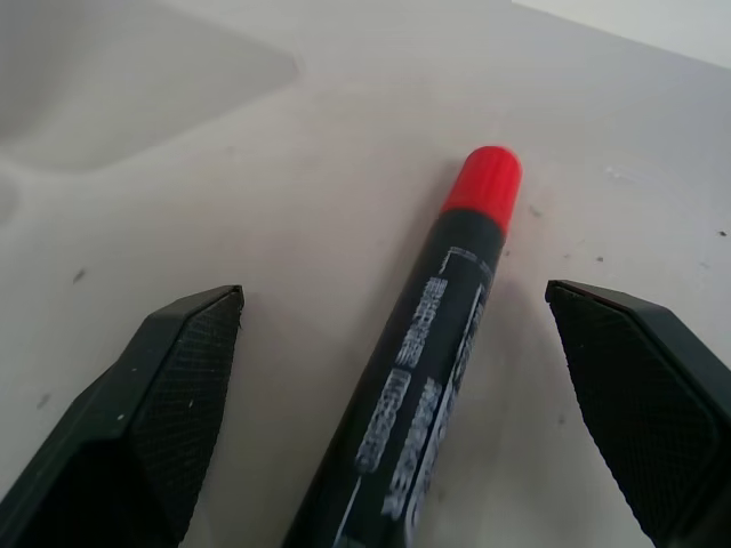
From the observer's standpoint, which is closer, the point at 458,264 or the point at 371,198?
the point at 458,264

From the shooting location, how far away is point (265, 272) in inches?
4.25

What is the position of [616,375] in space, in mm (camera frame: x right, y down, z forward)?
(42, 17, 74)

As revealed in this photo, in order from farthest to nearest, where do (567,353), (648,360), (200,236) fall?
1. (200,236)
2. (567,353)
3. (648,360)

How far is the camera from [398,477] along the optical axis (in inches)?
2.71

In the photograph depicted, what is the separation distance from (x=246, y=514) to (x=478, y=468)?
43 mm

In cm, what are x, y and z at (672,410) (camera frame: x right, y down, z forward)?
(4.3, 1.9, 6.1)

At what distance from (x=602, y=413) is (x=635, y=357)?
0.047ft

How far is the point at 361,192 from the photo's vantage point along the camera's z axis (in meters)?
0.128

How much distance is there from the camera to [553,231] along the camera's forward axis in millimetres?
127

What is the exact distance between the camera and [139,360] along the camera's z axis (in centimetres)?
6.4

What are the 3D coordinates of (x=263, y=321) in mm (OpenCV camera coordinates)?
(-21, 11, 100)

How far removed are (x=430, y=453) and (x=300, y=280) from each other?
0.051 m

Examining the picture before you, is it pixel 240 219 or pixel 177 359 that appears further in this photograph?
pixel 240 219

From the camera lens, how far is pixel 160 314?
7.4 centimetres

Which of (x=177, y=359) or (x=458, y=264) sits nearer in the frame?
(x=177, y=359)

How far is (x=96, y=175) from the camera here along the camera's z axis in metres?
0.121

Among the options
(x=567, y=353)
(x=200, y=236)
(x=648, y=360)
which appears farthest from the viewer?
(x=200, y=236)

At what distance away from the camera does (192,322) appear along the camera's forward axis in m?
0.073

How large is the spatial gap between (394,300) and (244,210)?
0.046 metres

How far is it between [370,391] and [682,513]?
0.154ft

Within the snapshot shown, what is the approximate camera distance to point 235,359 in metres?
0.094

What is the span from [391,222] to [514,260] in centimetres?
3.4
